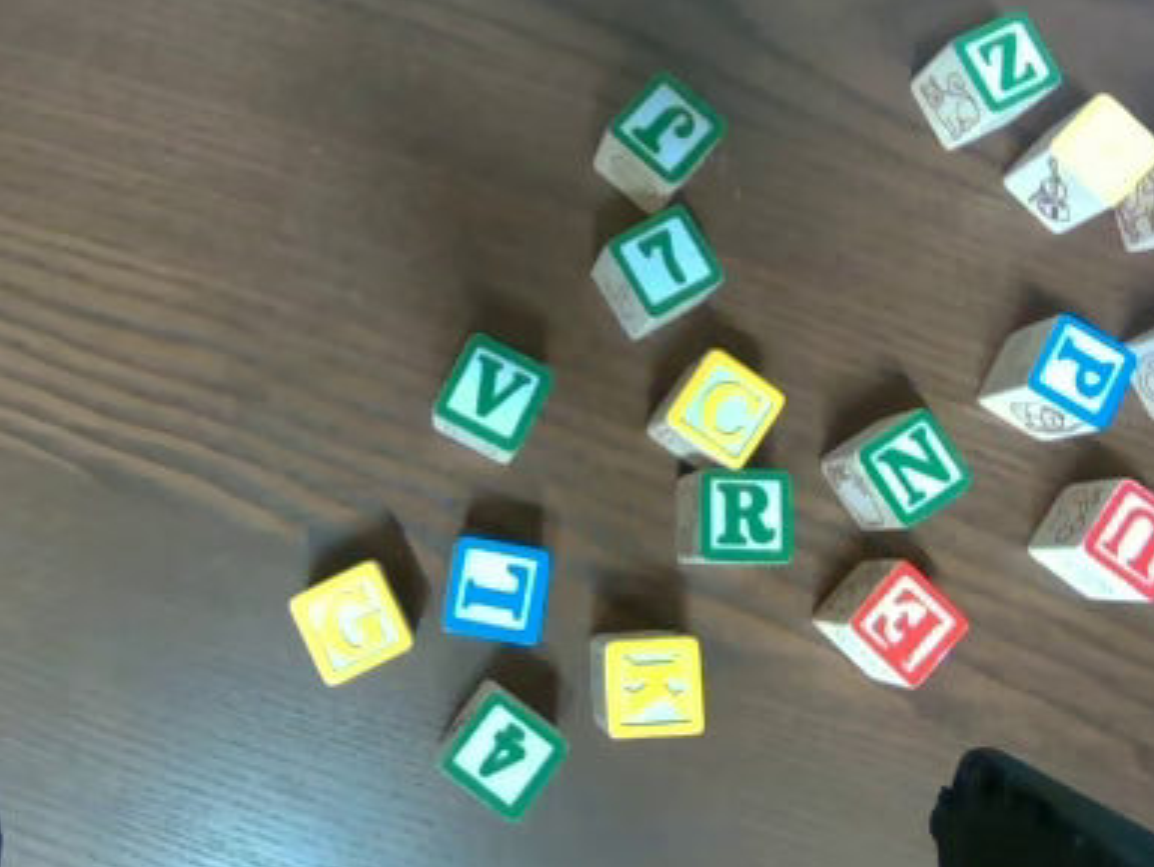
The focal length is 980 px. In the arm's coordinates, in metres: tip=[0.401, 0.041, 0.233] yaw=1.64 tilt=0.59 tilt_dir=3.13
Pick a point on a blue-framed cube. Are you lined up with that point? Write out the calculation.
Blue-framed cube: pixel (502, 571)
Where the gripper would land: (417, 657)
Offset right in the picture ~ 0.025 m
Offset up in the picture ~ 0.028 m
Picture right, in the arm's axes = (cos(yaw), sin(yaw)) = (cos(1.64), sin(1.64)) = (-0.069, 0.998)
Picture up, in the arm's axes = (-sin(yaw), cos(yaw)) = (-0.998, -0.069)
Move = offset right * picture right + offset up * picture up = 0.025 * (-0.069, 0.998) + 0.028 * (-0.998, -0.069) = (-0.030, 0.023) m
Goal = tip + move = (0.401, 0.041) + (-0.030, 0.023) = (0.371, 0.064) m
Distance to move = sqrt((-0.030)**2 + 0.023**2) = 0.038 m
Lined up (within 0.02 m)? 0.038 >= 0.02, so no
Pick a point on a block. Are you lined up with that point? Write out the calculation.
Block: pixel (987, 76)
Where the gripper would land: (417, 657)
Offset right in the picture ~ 0.191 m
Offset up in the picture ~ 0.199 m
Picture right, in the arm's axes = (cos(yaw), sin(yaw)) = (cos(1.64), sin(1.64)) = (-0.069, 0.998)
Picture up, in the arm's axes = (-sin(yaw), cos(yaw)) = (-0.998, -0.069)
Move = offset right * picture right + offset up * picture up = 0.191 * (-0.069, 0.998) + 0.199 * (-0.998, -0.069) = (-0.212, 0.177) m
Goal = tip + move = (0.401, 0.041) + (-0.212, 0.177) = (0.189, 0.218) m
Distance to move = sqrt((-0.212)**2 + 0.177**2) = 0.276 m
Lined up (within 0.02 m)? 0.276 >= 0.02, so no
